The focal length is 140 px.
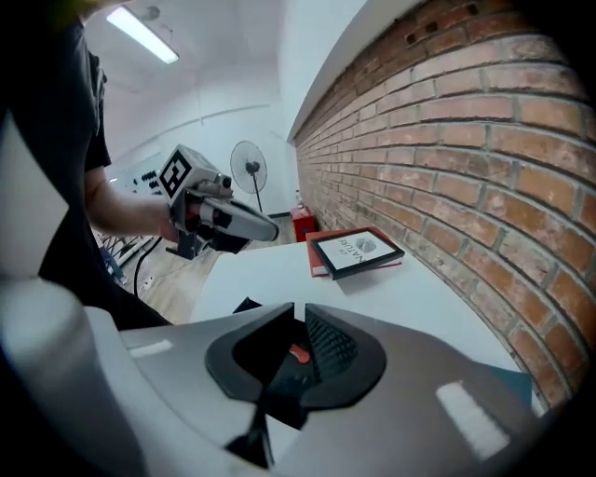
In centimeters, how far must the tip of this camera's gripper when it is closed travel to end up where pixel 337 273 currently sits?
18.7

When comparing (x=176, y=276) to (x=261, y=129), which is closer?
(x=176, y=276)

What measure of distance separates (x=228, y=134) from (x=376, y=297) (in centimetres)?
278.5

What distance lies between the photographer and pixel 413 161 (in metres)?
0.298

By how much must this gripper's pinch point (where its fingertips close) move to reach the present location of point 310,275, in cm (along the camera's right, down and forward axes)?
(3.1, 4.8, 24.0)

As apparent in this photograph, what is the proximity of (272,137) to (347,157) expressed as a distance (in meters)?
2.016

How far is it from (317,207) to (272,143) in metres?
1.545

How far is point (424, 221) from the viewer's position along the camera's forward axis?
30.7cm

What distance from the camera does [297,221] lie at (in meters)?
1.287

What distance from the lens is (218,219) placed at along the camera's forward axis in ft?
0.543

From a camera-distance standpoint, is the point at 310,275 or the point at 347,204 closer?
the point at 310,275

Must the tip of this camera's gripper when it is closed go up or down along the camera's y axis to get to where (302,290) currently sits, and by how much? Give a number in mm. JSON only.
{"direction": "down", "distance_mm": 72}

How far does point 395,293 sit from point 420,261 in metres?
0.162

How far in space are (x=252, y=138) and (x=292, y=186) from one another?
1091 millimetres

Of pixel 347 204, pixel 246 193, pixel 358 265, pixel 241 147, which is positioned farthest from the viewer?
pixel 246 193

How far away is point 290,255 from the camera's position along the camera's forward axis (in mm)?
424

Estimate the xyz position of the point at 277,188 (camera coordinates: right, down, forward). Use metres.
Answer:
(-0.429, -0.841, 2.416)

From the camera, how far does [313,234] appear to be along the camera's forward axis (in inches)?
17.97

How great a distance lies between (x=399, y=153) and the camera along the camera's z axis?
0.337 metres

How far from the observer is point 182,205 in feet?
0.478

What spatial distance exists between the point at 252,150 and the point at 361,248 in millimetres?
2267

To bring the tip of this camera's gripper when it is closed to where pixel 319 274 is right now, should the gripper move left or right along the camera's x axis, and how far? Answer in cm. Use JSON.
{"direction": "right", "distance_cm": 5.5}

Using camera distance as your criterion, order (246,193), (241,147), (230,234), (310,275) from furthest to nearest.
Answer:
(246,193) > (241,147) > (310,275) > (230,234)

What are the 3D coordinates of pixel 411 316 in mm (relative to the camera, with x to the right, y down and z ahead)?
(215, 158, 209)

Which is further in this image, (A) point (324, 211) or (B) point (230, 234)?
(A) point (324, 211)

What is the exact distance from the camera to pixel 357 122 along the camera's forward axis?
0.495 meters

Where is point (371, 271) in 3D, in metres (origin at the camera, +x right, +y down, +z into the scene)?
(0.181, 0.093, 0.333)
